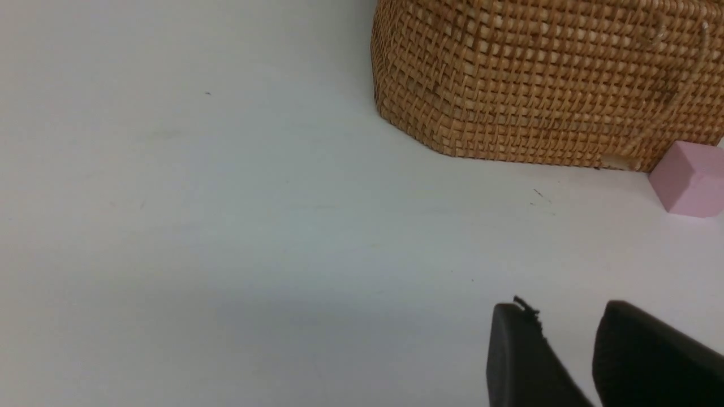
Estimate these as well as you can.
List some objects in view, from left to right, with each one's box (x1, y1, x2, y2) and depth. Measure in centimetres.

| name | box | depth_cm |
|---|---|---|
| brown wicker basket | [372, 0, 724, 171] | 30.1 |
| pink box | [649, 141, 724, 218] | 32.0 |

